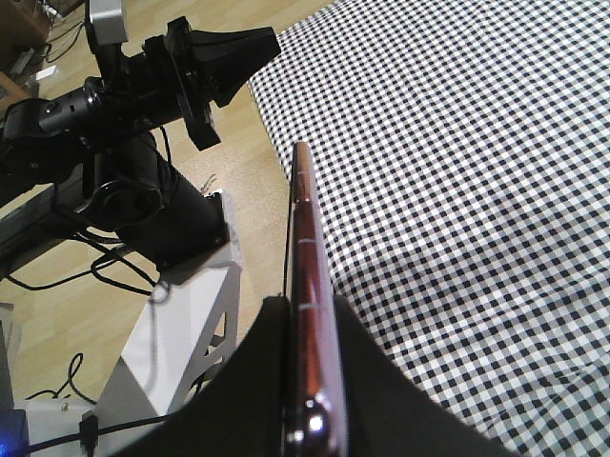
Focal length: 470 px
> Give me the depth of pixel x=342, y=241.
0.80 m
> Say the depth of pixel x=545, y=230.
0.68 m
> How much distance separates the camera from pixel x=71, y=348?
1.59 m
> Please estimate how far pixel x=195, y=345 lies from pixel x=545, y=230.
0.50 m
> Okay, pixel x=155, y=69 versus pixel x=493, y=286: which one's closer to the camera?
Pixel x=155, y=69
